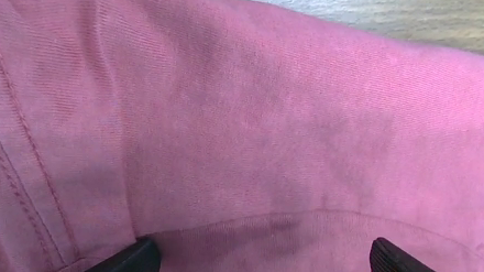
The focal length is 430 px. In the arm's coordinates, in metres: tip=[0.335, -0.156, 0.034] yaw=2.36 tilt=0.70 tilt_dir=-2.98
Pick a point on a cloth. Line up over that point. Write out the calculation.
Cloth: pixel (111, 105)
Where the gripper would land: (245, 233)
Gap right in the picture ~ -0.042 m
Gap up in the picture ~ 0.050 m
Picture right, in the arm's axes = (cos(yaw), sin(yaw)) = (cos(2.36), sin(2.36)) = (-0.710, 0.704)
Picture up, in the arm's axes = (-sin(yaw), cos(yaw)) = (-0.704, -0.710)
Move = gap right * picture right + gap up * picture up = -0.042 * (-0.710, 0.704) + 0.050 * (-0.704, -0.710) = (-0.005, -0.065) m
Target = tip + move = (0.335, -0.156) + (-0.005, -0.065) = (0.330, -0.221) m
Length of the move = sqrt((-0.005)**2 + (-0.065)**2) = 0.065 m
Lined up before the move (within 0.02 m)? 0.065 >= 0.02, so no
